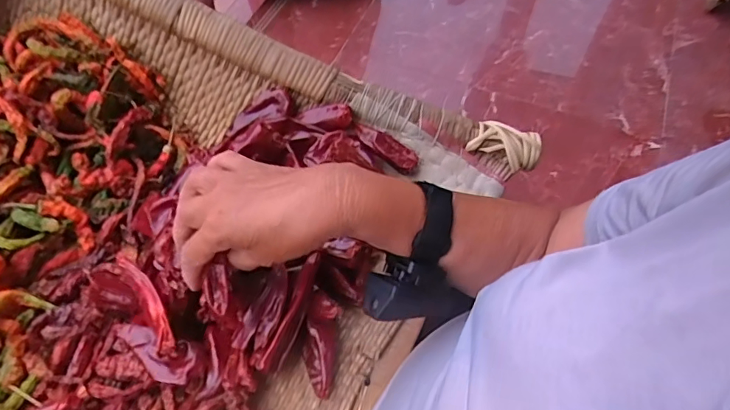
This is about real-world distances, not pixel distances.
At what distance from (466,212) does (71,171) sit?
0.401m

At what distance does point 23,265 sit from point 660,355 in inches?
19.85

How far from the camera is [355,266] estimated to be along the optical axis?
45.2 cm

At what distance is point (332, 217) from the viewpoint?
0.319 metres

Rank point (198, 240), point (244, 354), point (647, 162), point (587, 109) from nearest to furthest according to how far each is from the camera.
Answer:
point (198, 240)
point (244, 354)
point (647, 162)
point (587, 109)

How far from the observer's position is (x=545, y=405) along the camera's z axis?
0.777 feet

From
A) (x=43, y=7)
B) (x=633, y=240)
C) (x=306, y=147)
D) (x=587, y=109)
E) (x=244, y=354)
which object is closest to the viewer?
(x=633, y=240)

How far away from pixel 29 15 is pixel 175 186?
0.256 meters

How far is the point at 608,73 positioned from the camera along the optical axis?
4.188 feet

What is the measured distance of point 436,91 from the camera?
131.1 cm

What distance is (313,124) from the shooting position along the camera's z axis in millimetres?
520

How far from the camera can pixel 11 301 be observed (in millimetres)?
419

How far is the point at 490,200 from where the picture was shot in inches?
15.17

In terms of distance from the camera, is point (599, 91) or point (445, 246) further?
point (599, 91)

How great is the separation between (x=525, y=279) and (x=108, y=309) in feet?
1.173

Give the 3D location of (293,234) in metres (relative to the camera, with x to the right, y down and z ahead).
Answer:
(-0.048, 0.020, 0.324)

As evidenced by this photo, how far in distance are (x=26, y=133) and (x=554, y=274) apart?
0.484m

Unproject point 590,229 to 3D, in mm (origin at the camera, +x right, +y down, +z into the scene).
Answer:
(152, 17, 330)

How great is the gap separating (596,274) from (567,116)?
1023mm

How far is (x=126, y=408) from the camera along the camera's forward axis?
40.1 cm

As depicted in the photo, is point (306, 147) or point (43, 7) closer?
point (306, 147)

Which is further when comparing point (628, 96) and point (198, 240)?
point (628, 96)

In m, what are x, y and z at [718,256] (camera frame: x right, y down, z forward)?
(0.160, 0.023, 0.222)
